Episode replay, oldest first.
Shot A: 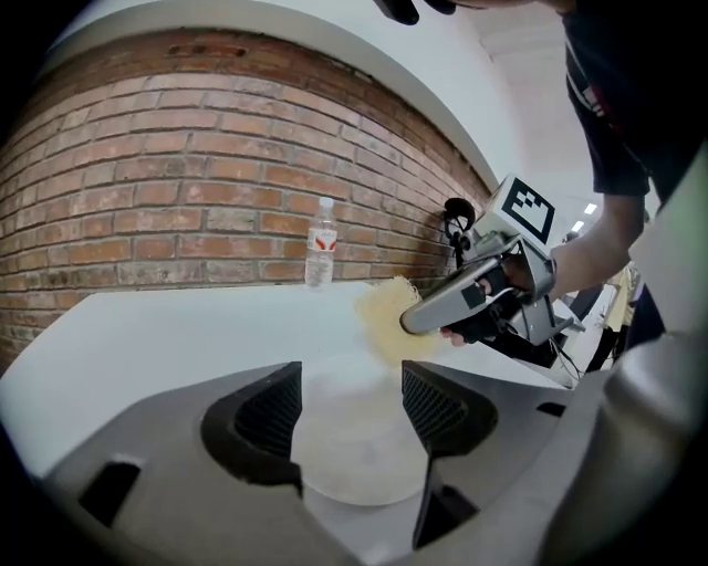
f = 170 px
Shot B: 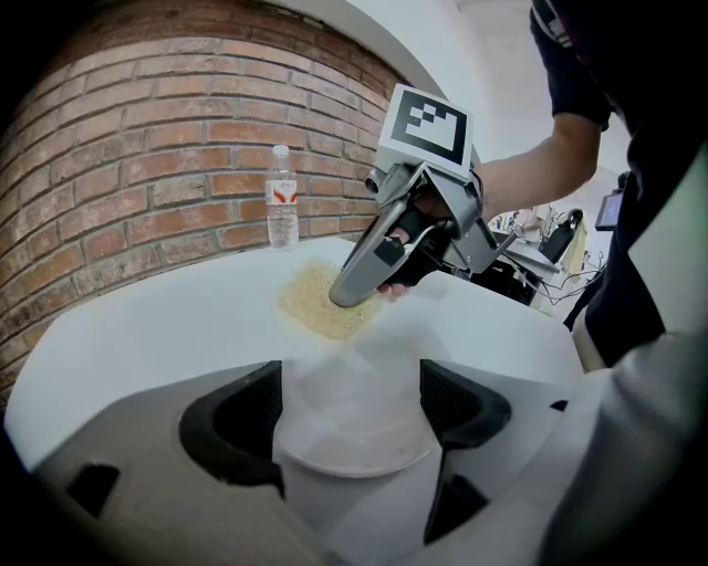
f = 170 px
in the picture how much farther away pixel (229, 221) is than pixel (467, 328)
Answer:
14.5 centimeters
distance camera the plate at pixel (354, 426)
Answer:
8.1 centimeters
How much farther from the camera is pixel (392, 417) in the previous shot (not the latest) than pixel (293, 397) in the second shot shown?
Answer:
3.3 centimeters
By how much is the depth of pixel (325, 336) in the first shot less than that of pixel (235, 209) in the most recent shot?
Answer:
6.7 centimeters
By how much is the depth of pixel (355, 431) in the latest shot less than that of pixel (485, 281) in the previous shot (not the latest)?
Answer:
4.7 centimeters
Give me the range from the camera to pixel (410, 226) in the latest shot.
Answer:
11.9 centimeters
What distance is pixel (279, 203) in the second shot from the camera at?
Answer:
30.3 centimeters
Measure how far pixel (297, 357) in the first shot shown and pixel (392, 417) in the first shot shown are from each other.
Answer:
12.6 centimeters
